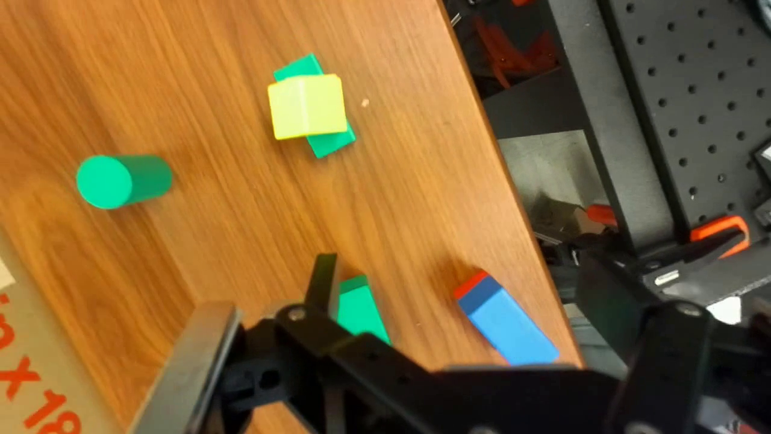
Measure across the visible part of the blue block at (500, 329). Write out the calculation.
Actual size ≈ 3.2 cm
Edge pixels: (488, 341), (523, 310)
Apparent size = √((523 − 488)² + (341 − 310)²) = 47 px
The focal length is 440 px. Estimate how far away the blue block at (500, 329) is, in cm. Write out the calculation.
Depth = focal length × actual size ÷ apparent size = 440 × 3.2 ÷ 47 = 30.0 cm
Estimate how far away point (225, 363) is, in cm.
9.5
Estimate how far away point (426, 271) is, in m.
0.330
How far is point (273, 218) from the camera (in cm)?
31.8
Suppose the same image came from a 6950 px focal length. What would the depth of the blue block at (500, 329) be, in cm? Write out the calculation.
Depth = focal length × actual size ÷ apparent size = 6950 × 3.2 ÷ 47 = 473.2 cm
